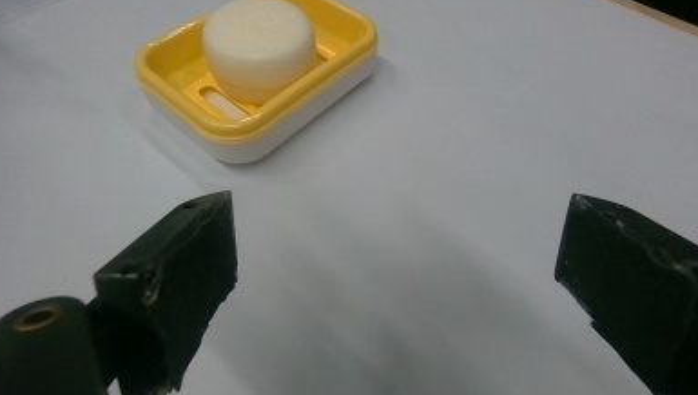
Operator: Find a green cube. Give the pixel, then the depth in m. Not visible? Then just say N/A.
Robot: N/A
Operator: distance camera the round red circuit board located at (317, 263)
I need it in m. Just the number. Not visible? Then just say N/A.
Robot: N/A
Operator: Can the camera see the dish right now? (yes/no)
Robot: Yes
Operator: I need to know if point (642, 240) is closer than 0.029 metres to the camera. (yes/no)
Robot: No
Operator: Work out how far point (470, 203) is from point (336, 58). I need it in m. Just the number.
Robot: 0.113
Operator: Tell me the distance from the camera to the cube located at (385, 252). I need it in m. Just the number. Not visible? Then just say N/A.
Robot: N/A
